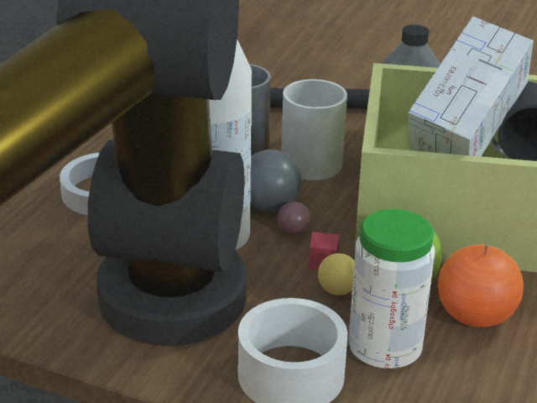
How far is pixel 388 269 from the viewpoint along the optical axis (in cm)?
84.9

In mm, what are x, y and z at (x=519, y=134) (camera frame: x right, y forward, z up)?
(267, 1108, 71)

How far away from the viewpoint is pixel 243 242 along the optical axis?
1066 mm

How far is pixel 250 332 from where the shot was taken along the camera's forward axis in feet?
2.938

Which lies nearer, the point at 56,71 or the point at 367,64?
the point at 56,71

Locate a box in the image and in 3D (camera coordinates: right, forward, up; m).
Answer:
(471, 91), at (0.193, 0.994, 0.105)

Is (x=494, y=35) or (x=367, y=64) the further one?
(x=367, y=64)

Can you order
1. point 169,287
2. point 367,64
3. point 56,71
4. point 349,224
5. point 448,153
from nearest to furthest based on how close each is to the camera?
point 56,71, point 169,287, point 448,153, point 349,224, point 367,64

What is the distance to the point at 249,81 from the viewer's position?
0.978 m

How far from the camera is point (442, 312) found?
3.219 feet

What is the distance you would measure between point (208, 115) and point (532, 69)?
710mm

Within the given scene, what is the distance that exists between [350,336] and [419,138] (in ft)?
0.721

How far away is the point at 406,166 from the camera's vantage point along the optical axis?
994 mm

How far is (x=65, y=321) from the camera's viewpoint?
0.960m

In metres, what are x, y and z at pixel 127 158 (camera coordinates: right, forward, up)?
(-0.117, 0.859, 0.036)

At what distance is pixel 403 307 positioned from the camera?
2.855ft

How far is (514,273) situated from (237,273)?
25.3 cm

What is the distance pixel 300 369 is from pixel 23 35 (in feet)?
8.484
